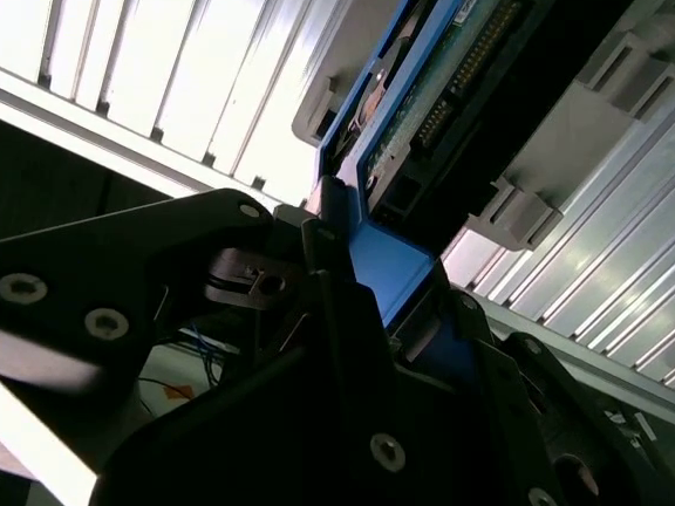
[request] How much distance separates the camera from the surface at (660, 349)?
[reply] about 0.433 m
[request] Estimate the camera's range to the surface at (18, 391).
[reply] about 0.064 m
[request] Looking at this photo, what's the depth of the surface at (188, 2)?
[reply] about 0.294 m
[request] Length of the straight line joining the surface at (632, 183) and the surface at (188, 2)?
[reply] about 0.340 m
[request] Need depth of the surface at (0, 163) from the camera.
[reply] about 1.247 m
